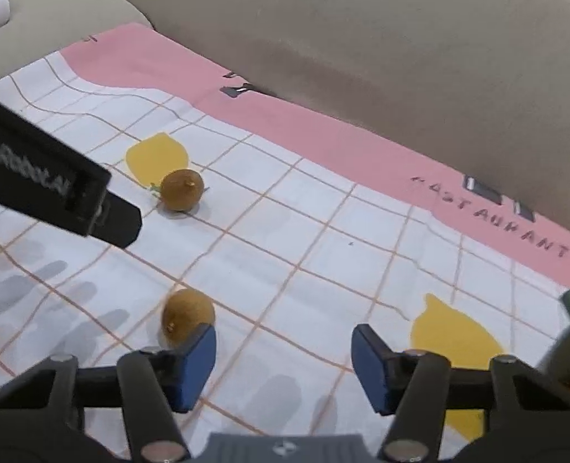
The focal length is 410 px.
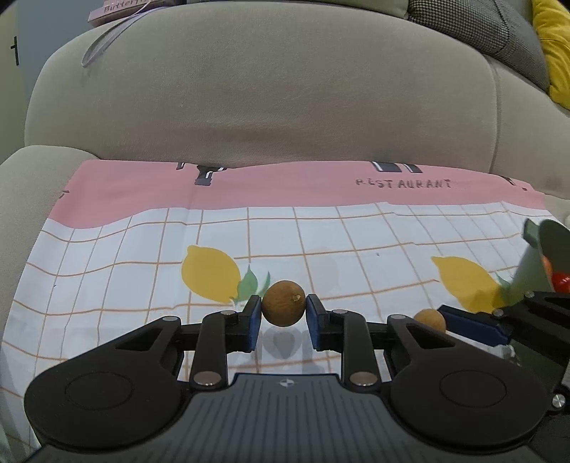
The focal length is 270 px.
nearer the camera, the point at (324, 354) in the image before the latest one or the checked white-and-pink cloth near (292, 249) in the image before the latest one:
point at (324, 354) in the image before the latest one
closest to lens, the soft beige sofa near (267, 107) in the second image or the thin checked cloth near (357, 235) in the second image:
thin checked cloth
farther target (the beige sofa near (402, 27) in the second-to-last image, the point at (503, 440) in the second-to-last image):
beige sofa near (402, 27) in the second-to-last image
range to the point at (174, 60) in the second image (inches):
11.9
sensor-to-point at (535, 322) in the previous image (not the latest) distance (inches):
9.8
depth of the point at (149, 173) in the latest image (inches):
12.9
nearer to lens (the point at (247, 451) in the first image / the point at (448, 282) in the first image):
point at (247, 451) in the first image
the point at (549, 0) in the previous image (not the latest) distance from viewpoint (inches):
13.1
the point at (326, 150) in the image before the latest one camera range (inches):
14.1
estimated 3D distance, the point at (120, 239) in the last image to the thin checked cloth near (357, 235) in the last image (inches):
9.5
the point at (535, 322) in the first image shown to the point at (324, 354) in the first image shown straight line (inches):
6.4
